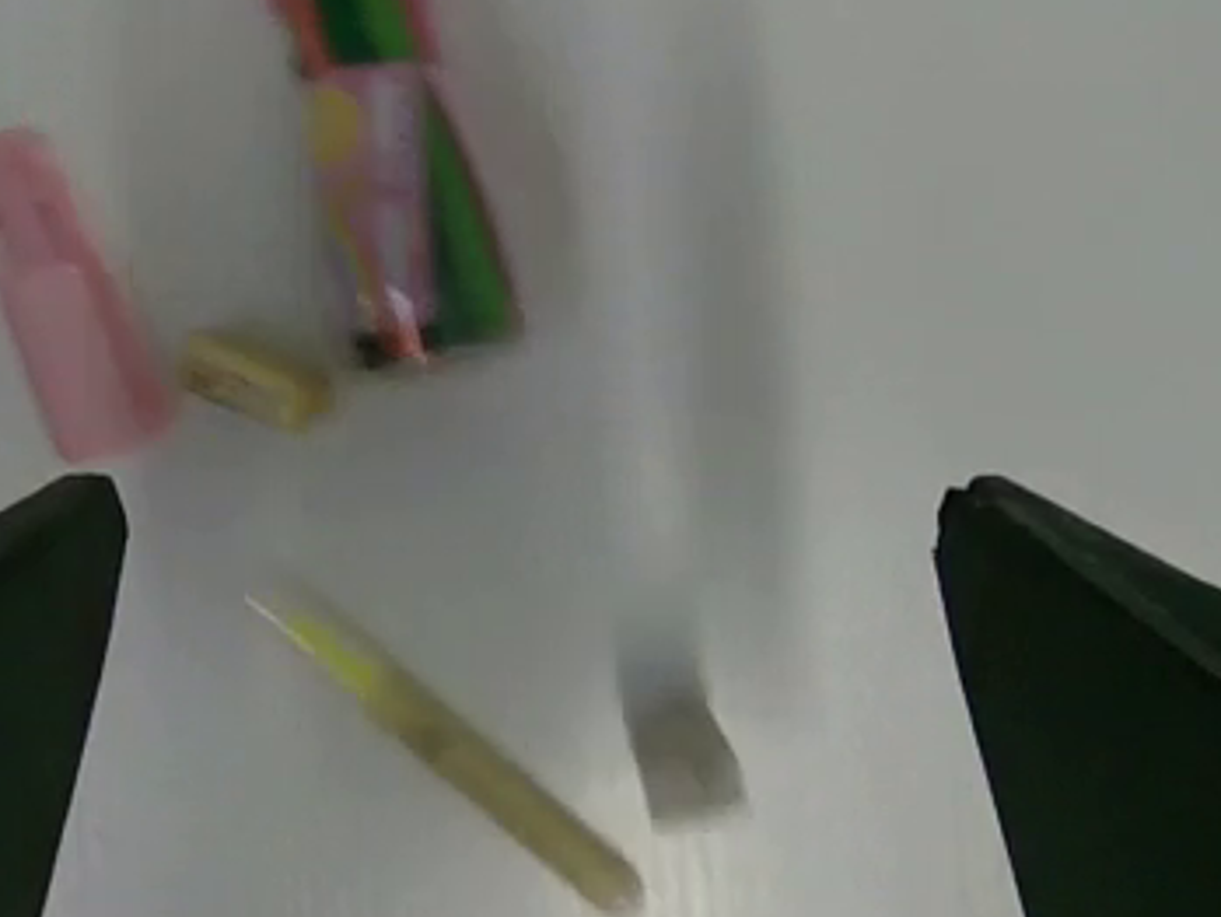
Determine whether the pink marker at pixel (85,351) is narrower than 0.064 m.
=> yes
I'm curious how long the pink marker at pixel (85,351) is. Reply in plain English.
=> The longest side of the pink marker at pixel (85,351) is approximately 0.087 m.
